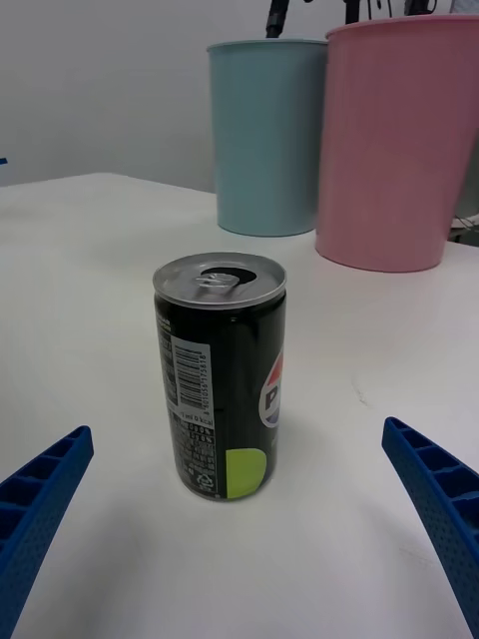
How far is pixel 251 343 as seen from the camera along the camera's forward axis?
0.470 ft

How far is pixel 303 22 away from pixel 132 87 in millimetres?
1203

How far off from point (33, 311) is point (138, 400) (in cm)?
17.2

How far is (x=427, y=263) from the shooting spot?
422 millimetres

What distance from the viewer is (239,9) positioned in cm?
182.2

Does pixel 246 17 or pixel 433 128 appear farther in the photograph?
pixel 246 17

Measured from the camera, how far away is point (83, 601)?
5.75 inches

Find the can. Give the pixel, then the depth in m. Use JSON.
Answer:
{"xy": [220, 373], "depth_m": 0.146}

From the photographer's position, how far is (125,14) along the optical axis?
1.451 meters

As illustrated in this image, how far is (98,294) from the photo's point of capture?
0.380 m

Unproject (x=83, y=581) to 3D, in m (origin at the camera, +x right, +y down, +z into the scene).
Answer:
(-0.060, 0.102, 0.152)

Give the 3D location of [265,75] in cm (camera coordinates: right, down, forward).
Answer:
(3.4, -27.6, 43.4)

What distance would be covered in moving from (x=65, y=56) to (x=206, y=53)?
27.18 inches

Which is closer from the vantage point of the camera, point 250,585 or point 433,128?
point 250,585

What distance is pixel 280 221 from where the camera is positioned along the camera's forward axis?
1.710 ft

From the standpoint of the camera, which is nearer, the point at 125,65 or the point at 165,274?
the point at 165,274

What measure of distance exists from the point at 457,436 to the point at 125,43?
178.7cm

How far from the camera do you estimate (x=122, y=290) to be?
1.276 feet
